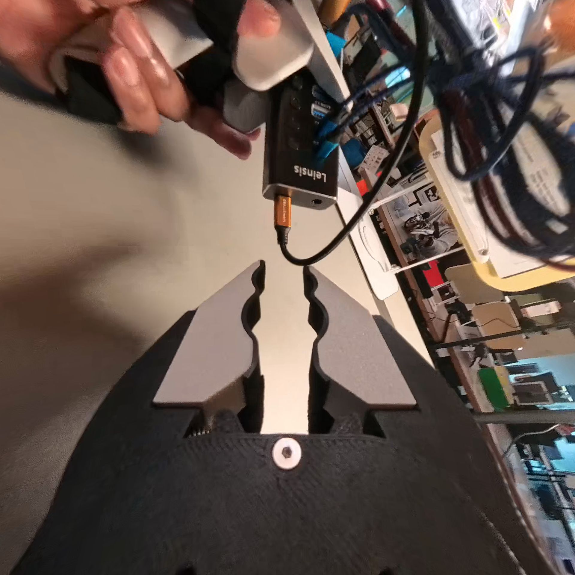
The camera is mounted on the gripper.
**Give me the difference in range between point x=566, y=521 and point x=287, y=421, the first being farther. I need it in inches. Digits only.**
121.6

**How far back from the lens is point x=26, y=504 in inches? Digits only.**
3.3

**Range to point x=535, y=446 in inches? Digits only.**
148.9

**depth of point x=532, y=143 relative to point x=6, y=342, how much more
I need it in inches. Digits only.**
11.2

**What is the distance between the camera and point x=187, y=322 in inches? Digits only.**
3.5

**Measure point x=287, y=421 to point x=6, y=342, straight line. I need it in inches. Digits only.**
6.4

